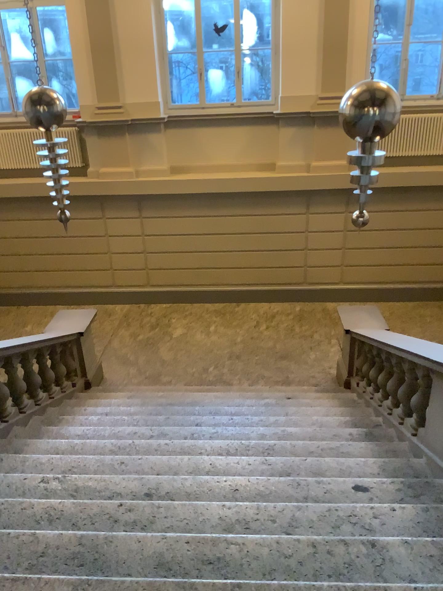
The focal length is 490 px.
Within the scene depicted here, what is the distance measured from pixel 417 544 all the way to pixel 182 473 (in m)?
1.42

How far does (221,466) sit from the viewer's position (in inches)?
126

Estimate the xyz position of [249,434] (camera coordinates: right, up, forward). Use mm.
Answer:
(230, -1165, 3932)

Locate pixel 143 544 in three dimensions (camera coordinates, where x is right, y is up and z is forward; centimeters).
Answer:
(-36, -118, 225)

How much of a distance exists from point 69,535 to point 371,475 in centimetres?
181

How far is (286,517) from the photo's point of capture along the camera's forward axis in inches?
97.5

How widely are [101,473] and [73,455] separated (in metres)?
0.46

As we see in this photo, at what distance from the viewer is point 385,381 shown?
427cm

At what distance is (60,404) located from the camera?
4.89 metres

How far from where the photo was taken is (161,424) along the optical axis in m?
4.22

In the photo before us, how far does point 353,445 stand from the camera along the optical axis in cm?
362

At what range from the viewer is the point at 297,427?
13.5 feet

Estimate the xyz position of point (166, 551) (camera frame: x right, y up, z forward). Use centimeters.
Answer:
(-25, -119, 221)

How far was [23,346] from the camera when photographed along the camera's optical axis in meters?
4.34

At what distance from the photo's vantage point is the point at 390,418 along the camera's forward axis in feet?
13.9

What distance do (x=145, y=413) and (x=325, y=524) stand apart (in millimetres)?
2504
